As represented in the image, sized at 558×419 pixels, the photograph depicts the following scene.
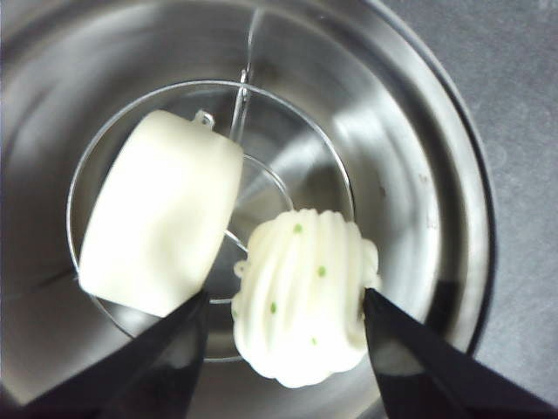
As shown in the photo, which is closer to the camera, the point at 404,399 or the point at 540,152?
the point at 404,399

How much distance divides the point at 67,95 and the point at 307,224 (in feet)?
0.390

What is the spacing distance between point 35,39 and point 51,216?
0.250 ft

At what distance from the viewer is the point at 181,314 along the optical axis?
103 mm

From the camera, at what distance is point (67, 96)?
16.8 cm

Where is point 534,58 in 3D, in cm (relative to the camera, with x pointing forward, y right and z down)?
(23.3, 14.6, -8.9)

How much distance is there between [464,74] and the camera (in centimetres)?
23.2

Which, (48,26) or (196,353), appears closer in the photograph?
(196,353)

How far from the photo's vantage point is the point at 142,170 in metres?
0.109

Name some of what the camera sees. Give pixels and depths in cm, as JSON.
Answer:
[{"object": "ridged bun", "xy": [287, 301], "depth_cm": 12.6}, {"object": "smooth cream-white bun", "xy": [161, 214], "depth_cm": 11.1}]

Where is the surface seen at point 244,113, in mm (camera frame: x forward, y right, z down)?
(207, -22, -50)

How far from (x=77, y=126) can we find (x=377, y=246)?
0.152 m

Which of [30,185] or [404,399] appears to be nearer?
[404,399]

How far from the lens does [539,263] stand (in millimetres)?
255

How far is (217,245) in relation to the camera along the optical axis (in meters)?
0.118

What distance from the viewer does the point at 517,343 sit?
263mm

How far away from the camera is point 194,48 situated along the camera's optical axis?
0.596 feet

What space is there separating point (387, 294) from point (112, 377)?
0.135 metres
